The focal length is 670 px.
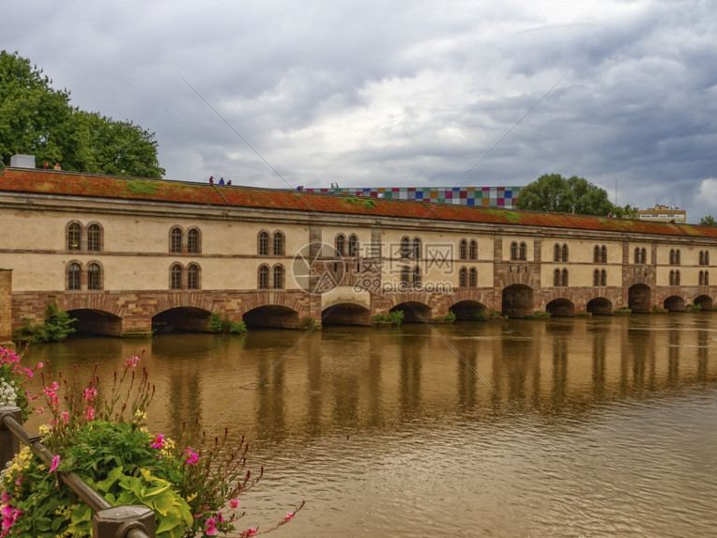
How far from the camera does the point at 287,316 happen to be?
130 ft

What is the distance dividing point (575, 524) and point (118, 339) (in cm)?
2712

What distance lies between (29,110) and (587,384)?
121 ft

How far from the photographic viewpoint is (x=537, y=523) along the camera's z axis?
33.4ft

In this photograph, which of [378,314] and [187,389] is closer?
[187,389]

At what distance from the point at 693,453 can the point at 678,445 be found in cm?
66

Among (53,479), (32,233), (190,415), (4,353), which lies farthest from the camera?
(32,233)

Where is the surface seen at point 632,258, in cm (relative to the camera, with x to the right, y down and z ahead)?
(2340, -88, 5639)

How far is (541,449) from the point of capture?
14.1 m

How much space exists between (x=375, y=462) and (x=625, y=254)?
158 feet

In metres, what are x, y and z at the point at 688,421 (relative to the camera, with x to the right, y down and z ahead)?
(8.53, 3.93, 17.03)

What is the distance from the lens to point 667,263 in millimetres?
59110

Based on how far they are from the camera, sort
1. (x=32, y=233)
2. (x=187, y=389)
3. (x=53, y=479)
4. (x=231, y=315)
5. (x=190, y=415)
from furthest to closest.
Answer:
(x=231, y=315) > (x=32, y=233) > (x=187, y=389) > (x=190, y=415) > (x=53, y=479)

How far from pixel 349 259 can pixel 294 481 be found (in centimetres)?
2865

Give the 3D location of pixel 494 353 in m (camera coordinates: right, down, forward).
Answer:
(6.14, 3.82, 29.99)

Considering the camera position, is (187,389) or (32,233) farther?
(32,233)

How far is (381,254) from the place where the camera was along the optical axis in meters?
41.7

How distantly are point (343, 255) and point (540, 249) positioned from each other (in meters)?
17.5

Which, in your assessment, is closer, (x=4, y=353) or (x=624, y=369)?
(x=4, y=353)

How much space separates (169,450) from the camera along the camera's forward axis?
738 cm

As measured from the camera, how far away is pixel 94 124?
2138 inches

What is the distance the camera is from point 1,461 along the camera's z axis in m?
5.43

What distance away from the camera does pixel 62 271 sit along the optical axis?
31.1 m
